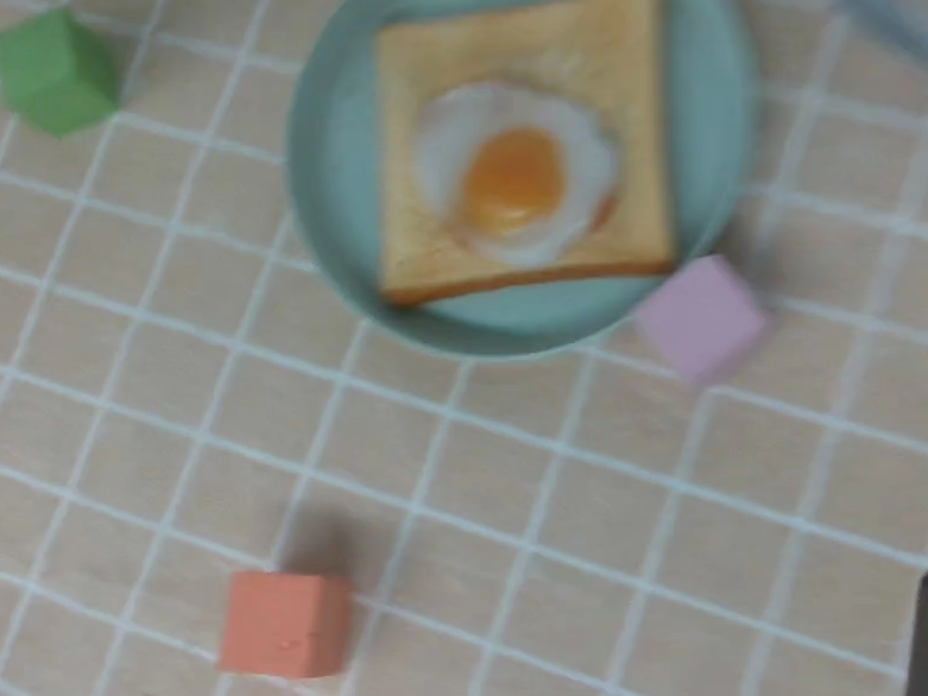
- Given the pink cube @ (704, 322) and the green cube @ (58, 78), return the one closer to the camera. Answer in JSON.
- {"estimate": "pink cube"}
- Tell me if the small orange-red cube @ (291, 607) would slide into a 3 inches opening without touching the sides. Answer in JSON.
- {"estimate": true}
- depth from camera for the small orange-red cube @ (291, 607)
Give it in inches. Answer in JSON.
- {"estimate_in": 15.4}
